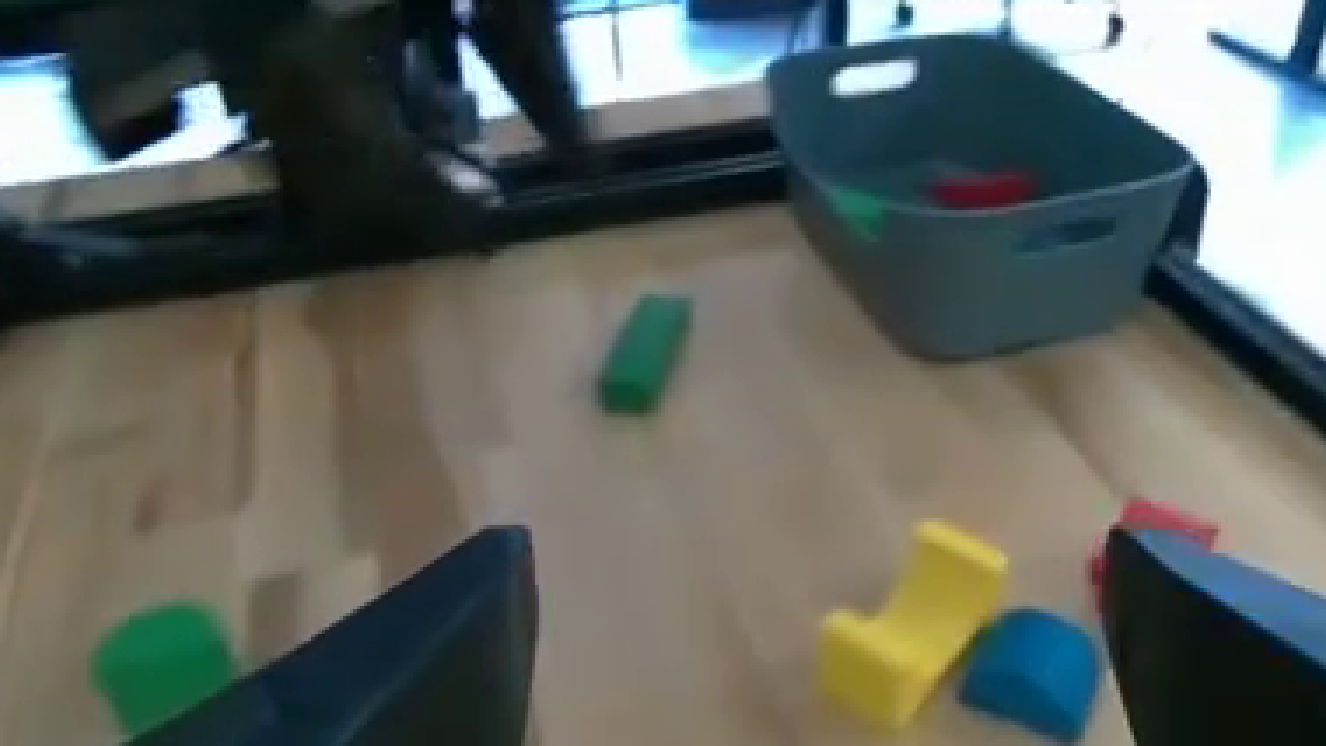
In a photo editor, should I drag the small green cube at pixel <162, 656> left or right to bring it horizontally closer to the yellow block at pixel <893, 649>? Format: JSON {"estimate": "right"}
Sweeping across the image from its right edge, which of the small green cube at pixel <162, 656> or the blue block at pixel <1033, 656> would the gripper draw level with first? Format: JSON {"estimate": "the blue block"}
